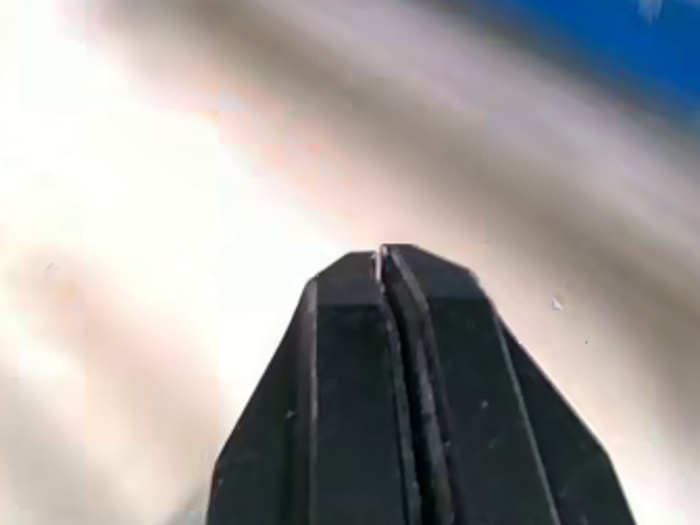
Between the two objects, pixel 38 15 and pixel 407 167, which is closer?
pixel 407 167

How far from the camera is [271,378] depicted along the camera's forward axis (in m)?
0.073

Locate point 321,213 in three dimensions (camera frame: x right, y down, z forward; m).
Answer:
(-0.008, -0.014, 0.230)

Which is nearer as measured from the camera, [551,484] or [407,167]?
[551,484]

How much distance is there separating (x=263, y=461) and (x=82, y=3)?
28.2cm

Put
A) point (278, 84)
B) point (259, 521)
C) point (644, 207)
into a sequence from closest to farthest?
1. point (259, 521)
2. point (644, 207)
3. point (278, 84)

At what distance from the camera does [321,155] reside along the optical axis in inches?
9.52

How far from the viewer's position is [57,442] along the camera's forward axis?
191 millimetres

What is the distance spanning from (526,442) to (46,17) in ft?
0.949

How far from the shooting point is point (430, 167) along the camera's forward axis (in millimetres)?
231

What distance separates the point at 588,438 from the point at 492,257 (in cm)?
14.8

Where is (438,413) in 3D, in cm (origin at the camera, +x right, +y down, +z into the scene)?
(0.7, 1.2, 6.6)

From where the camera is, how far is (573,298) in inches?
8.00

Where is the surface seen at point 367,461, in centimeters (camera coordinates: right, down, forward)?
(0.1, 1.5, 6.3)

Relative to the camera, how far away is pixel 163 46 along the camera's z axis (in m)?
0.283

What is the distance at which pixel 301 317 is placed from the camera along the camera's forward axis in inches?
3.06

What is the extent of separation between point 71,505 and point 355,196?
10.7cm

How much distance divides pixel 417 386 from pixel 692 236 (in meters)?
0.140

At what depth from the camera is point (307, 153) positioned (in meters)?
0.244

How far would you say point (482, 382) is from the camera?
2.69 inches

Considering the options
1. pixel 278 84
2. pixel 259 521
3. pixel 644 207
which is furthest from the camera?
pixel 278 84

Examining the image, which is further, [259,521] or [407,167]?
[407,167]

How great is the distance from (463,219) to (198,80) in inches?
4.20
